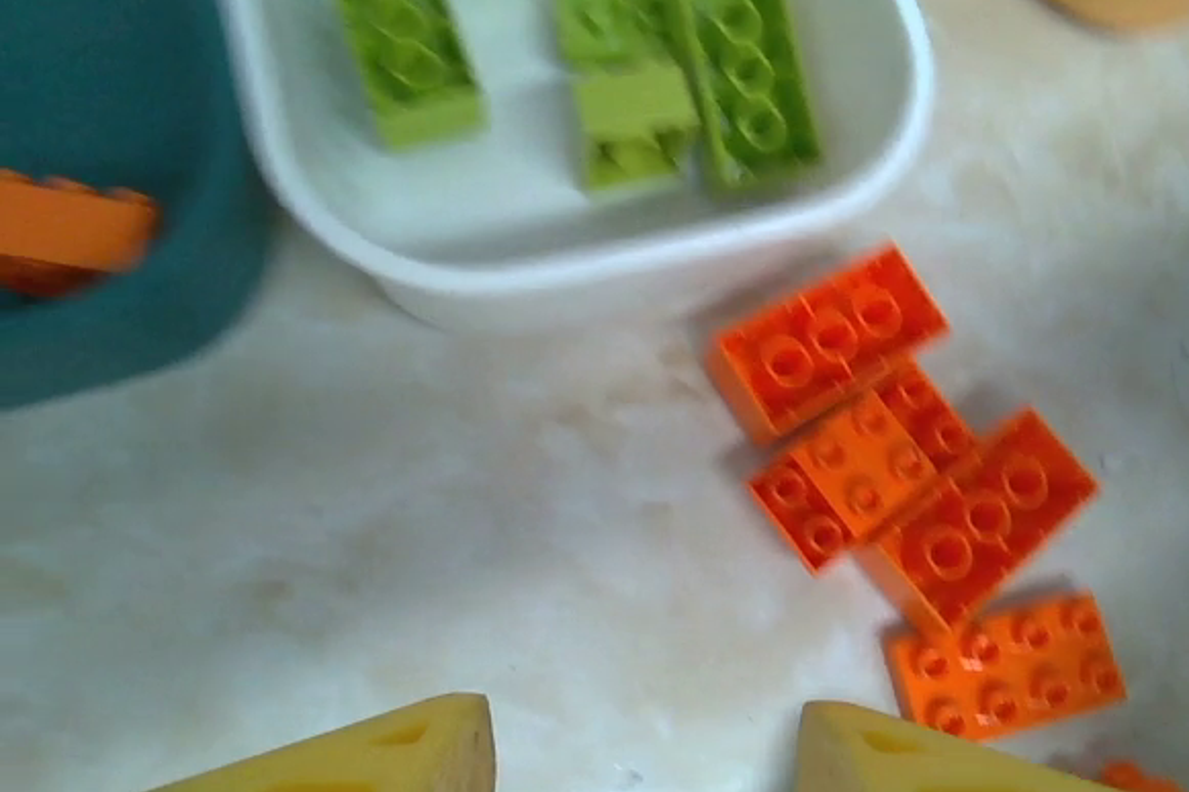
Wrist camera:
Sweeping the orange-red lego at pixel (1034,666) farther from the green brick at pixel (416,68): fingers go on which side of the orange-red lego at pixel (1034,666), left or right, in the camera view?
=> Left.
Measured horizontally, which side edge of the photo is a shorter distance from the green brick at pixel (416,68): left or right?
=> Left.
